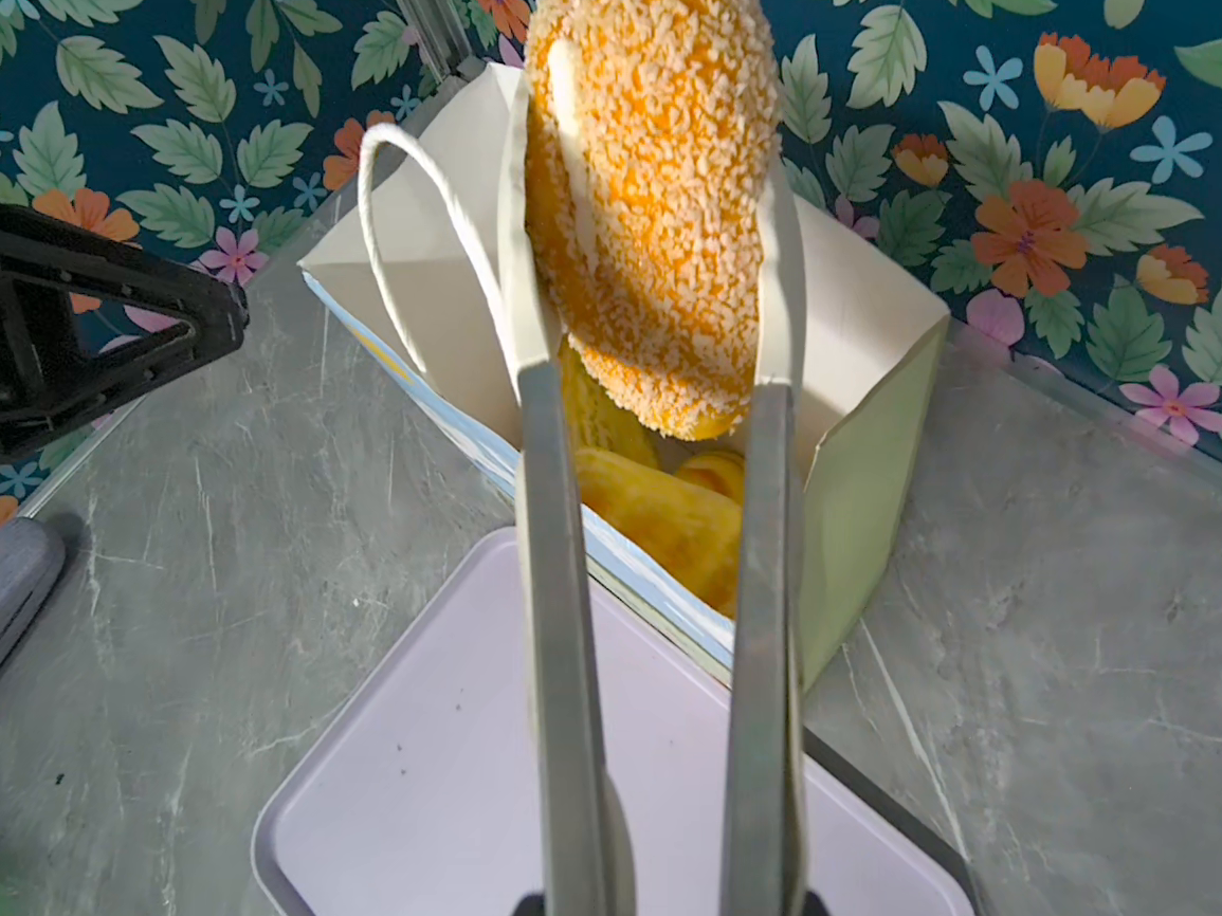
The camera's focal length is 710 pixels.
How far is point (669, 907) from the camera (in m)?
0.411
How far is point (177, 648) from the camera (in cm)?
53.2
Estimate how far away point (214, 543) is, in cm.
55.9
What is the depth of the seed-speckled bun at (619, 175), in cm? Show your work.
True size ≈ 5.0 cm
Opposite edges: (526, 175), (767, 175)
Size in pixels = 767 - 526 = 241 px
Distance from the camera = focal length · true size / size in pixels = 710 · 5.0 / 241 = 14.7 cm
